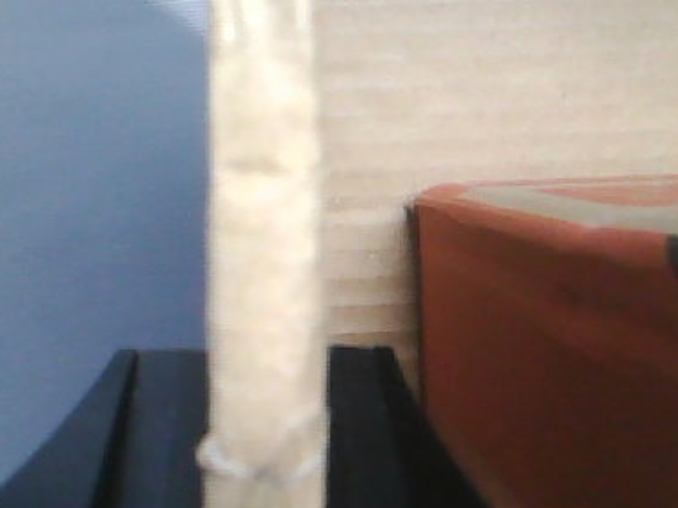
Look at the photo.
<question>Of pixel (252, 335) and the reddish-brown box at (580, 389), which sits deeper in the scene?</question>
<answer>The reddish-brown box at (580, 389)</answer>
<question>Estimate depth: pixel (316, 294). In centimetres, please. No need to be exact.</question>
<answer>8 centimeters</answer>
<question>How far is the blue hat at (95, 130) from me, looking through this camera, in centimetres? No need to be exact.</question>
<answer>No blue hat visible</answer>
